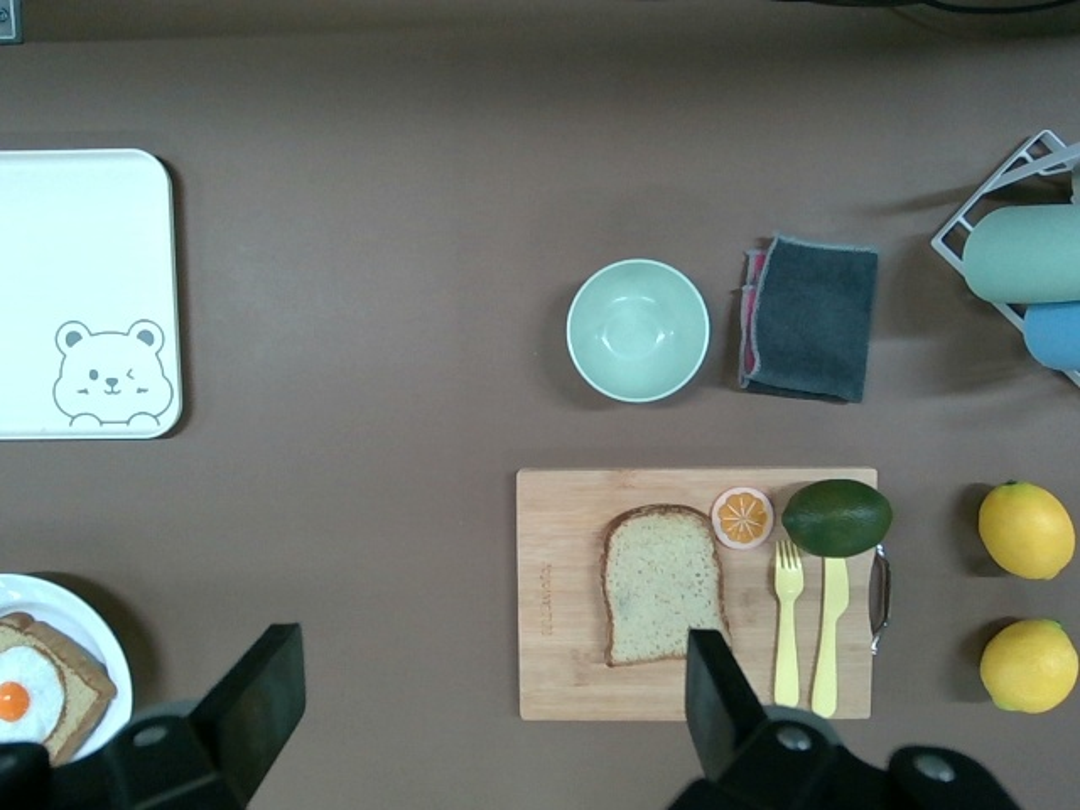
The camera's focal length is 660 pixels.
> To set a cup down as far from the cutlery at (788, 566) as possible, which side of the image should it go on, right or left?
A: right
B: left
B
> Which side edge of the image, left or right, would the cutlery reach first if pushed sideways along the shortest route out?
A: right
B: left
A
